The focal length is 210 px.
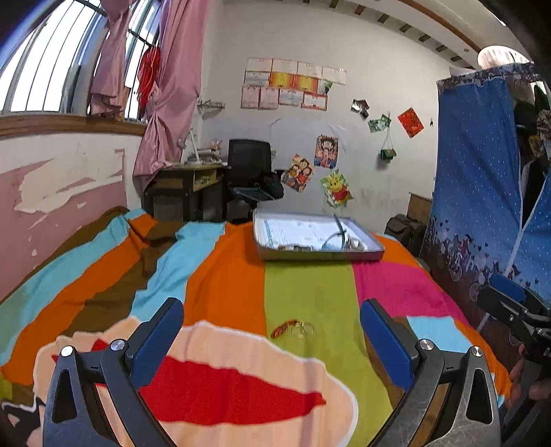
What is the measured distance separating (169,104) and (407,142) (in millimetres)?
2585

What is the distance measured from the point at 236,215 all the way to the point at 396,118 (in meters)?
2.289

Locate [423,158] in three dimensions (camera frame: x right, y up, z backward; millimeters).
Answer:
(1960, 1047, -2072)

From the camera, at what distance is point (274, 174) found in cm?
183.0

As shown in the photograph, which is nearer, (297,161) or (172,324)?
(172,324)

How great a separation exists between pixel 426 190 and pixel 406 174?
0.403m

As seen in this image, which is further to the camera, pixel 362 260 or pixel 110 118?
pixel 110 118

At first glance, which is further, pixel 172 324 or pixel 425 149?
pixel 425 149

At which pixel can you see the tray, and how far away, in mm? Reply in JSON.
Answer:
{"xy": [318, 255], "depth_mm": 484}

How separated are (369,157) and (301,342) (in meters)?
2.361

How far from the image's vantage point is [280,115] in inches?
78.88

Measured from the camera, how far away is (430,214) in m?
1.140

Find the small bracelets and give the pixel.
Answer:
[295,327]

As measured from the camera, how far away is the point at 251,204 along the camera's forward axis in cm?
194.7

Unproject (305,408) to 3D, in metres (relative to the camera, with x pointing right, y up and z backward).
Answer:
(0.046, -0.236, -0.223)

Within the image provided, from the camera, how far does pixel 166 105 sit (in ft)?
3.863

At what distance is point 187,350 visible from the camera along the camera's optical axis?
0.951 ft

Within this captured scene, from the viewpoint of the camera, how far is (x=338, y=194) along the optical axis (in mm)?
2295

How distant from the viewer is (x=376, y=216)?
2.359 meters
